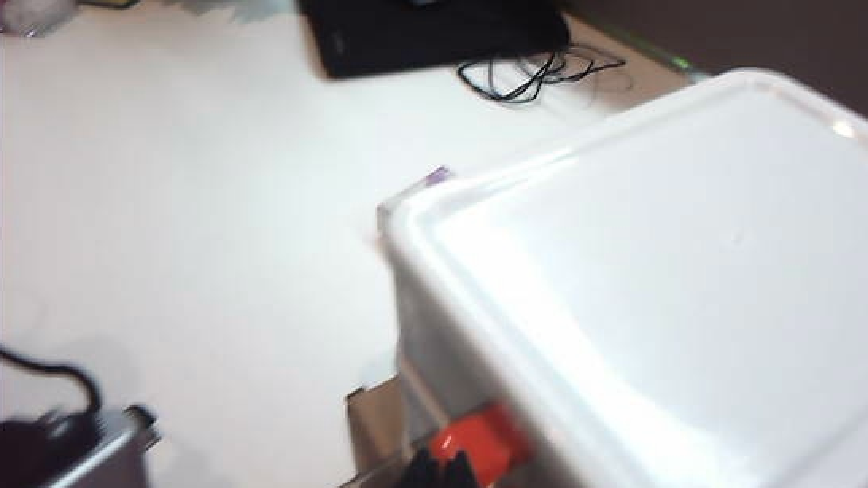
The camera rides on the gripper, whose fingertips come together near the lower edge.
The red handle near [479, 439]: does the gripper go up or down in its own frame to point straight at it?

down

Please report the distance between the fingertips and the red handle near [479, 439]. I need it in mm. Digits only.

86

